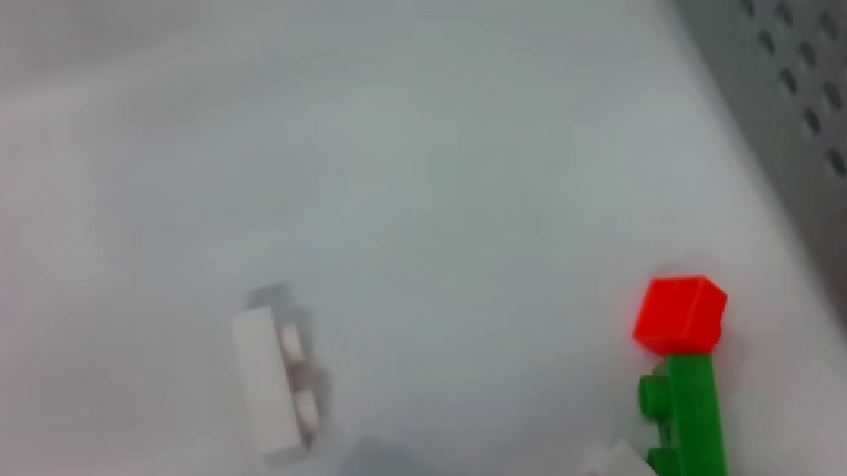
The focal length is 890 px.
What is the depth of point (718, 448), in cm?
18.7
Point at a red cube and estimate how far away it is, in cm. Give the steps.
Pixel: (683, 308)
Opposite edges: (639, 316), (721, 316)
Apparent span = 721 − 639 = 82 px
Actual span ≈ 1.8 cm
Distance = focal length × actual span / apparent span = 890 × 1.8 / 82 = 19.5 cm
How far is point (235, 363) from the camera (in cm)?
20.6
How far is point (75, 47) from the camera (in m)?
0.240
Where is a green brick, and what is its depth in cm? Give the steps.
Pixel: (677, 396)
Opposite edges: (660, 436), (721, 428)
Apparent span = √((721 − 660)² + (436 − 428)²) = 62 px
Actual span ≈ 1.4 cm
Distance = focal length × actual span / apparent span = 890 × 1.4 / 62 = 20.1 cm
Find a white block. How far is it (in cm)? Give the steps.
Pixel: (267, 356)
Opposite edges: (262, 307), (291, 454)
Apparent span = √((291 − 262)² + (454 − 307)²) = 150 px
Actual span ≈ 3.3 cm
Distance = focal length × actual span / apparent span = 890 × 3.3 / 150 = 19.6 cm
